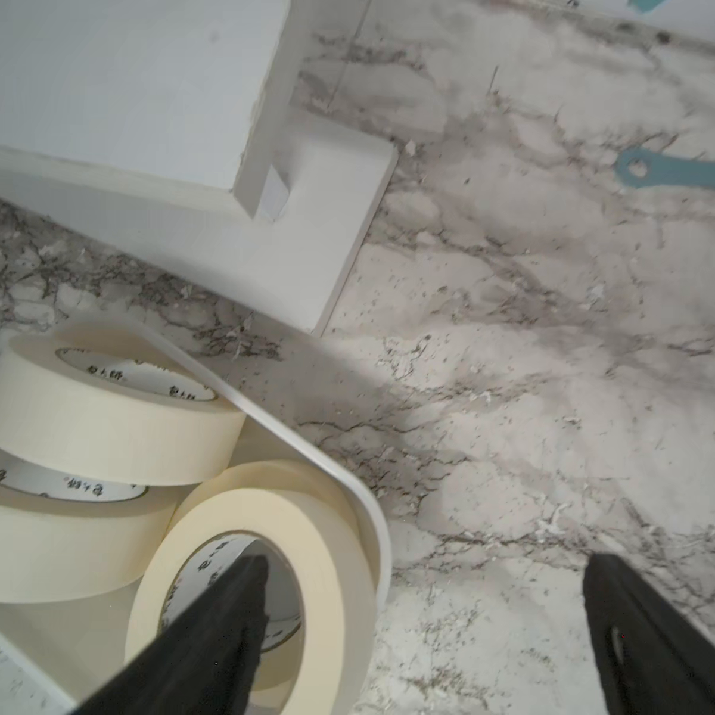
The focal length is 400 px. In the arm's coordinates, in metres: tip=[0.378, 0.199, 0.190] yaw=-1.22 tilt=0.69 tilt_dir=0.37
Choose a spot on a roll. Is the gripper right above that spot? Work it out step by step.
Roll: pixel (98, 415)
Where the gripper would land: (419, 500)
Gap right in the image ≈ -0.131 m
Gap up in the image ≈ 0.041 m
Image right, in the arm's axes = (cos(yaw), sin(yaw)) = (cos(-1.22), sin(-1.22)) = (0.344, -0.939)
Image up, in the arm's axes = (-sin(yaw), cos(yaw)) = (0.939, 0.344)
Move = gap right × image right + gap up × image up = -0.131 × (0.344, -0.939) + 0.041 × (0.939, 0.344) = (-0.007, 0.137) m
Target = tip + move = (0.378, 0.199) + (-0.007, 0.137) = (0.371, 0.336) m
Distance to move = √((-0.007)² + 0.137²) = 0.137 m
Lined up (within 0.02 m)? 0.137 ≥ 0.02, so no
